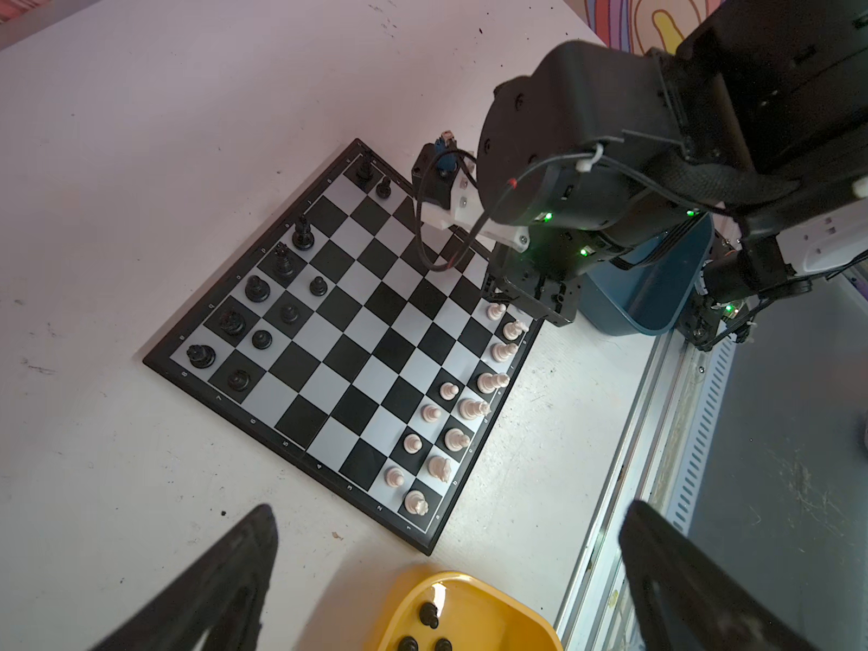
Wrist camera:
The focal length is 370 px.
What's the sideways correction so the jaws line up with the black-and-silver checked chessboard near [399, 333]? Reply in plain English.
Relative to the jaws, the side-to-side position of the black-and-silver checked chessboard near [399, 333] is 4.3 centimetres to the left.
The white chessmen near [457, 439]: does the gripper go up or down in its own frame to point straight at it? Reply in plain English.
For pointing at the white chessmen near [457, 439], the required vertical shift in the end effector's frame is down.
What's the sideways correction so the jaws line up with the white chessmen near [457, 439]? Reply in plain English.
Relative to the jaws, the side-to-side position of the white chessmen near [457, 439] is 1.3 centimetres to the right.
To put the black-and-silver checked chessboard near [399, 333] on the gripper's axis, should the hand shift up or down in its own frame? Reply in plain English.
In the gripper frame, the vertical direction toward the black-and-silver checked chessboard near [399, 333] is down.
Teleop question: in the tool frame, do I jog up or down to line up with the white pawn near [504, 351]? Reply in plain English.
For pointing at the white pawn near [504, 351], the required vertical shift in the tool frame is down.
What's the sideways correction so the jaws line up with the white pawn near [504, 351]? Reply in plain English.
Relative to the jaws, the side-to-side position of the white pawn near [504, 351] is 6.4 centimetres to the right.
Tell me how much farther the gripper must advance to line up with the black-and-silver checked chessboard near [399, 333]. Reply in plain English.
Ignoring sideways offset, the black-and-silver checked chessboard near [399, 333] is ahead of the fingertips along the gripper's pointing direction by 25.7 centimetres.
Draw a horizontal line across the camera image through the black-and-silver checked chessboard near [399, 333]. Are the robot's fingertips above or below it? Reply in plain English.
In the camera image, the robot's fingertips are below the black-and-silver checked chessboard near [399, 333].
